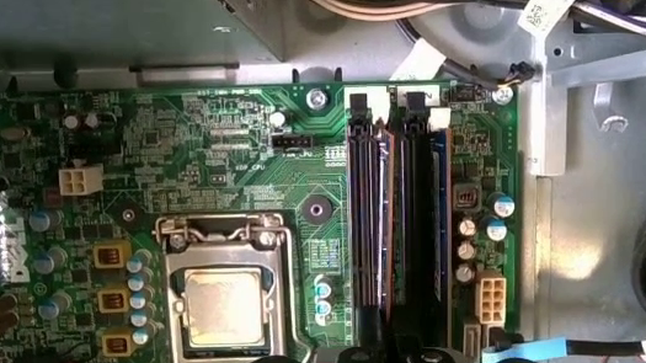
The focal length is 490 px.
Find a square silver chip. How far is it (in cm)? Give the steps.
Location: (225, 308)
Endpoints: (187, 309), (262, 305)
Size in pixels = √((262 − 187)² + (309 − 305)²) = 75 px
Real size ≈ 3.0 cm
Depth = focal length × real size ÷ size in pixels = 490 × 3.0 ÷ 75 = 19.6 cm
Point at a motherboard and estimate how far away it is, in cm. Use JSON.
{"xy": [154, 240], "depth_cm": 19.3}
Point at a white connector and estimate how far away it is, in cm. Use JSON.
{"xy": [78, 181], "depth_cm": 18.0}
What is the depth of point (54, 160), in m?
0.190
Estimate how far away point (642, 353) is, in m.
0.188
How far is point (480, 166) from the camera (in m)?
0.193
